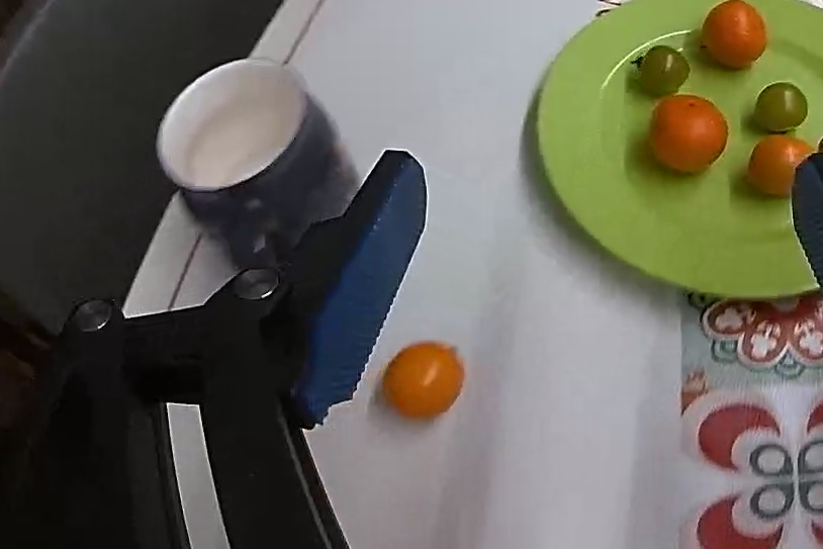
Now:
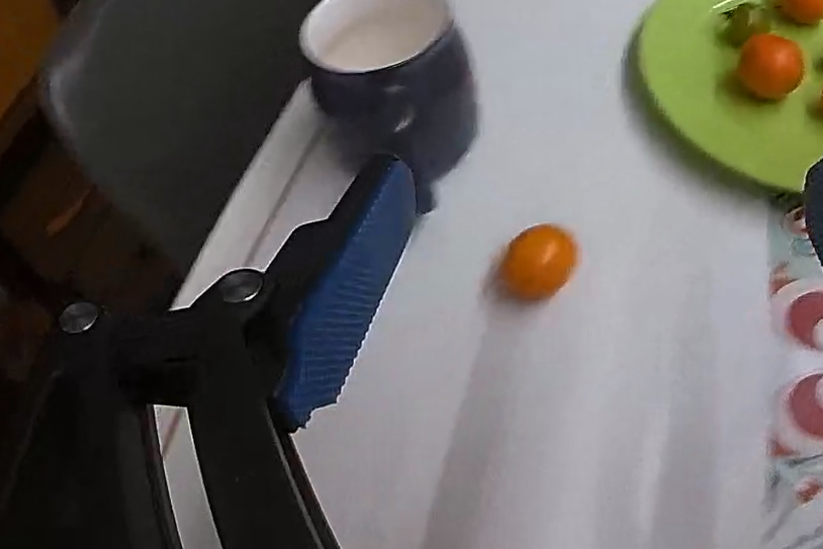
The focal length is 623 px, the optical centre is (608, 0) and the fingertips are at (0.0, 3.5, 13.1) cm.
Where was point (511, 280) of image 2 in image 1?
[392, 402]
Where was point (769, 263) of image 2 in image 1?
[681, 373]
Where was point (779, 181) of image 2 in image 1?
[689, 279]
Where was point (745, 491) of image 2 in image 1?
out of view
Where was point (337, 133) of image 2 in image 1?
[218, 235]
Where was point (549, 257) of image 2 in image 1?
[431, 377]
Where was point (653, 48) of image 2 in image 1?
[554, 114]
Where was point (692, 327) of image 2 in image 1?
[593, 447]
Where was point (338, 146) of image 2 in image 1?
[223, 246]
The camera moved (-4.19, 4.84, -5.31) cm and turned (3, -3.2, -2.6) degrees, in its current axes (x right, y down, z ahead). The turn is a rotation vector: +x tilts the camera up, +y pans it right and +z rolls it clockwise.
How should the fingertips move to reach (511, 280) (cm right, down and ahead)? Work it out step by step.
In image 1: (392, 402)
Lens distortion: too large to triangulate
Estimated depth ≈ 25.4 cm
Right of the camera ≈ -4.3 cm
Down from the camera ≈ 12.4 cm
Offset = (right, down, depth) - fingertips = (-4.3, 12.4, 25.4) - (0.0, 3.5, 13.1) = (-4.3, 8.9, 12.3) cm
Is that point where the fingertips would close? no
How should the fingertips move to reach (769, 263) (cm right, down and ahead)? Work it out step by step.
In image 1: (681, 373)
Lens distortion: too large to triangulate
Estimated depth ≈ 28.0 cm
Right of the camera ≈ 7.9 cm
Down from the camera ≈ 13.0 cm
Offset = (right, down, depth) - fingertips = (7.9, 13.0, 28.0) - (0.0, 3.5, 13.1) = (7.9, 9.5, 14.9) cm
Is that point where the fingertips would close? no
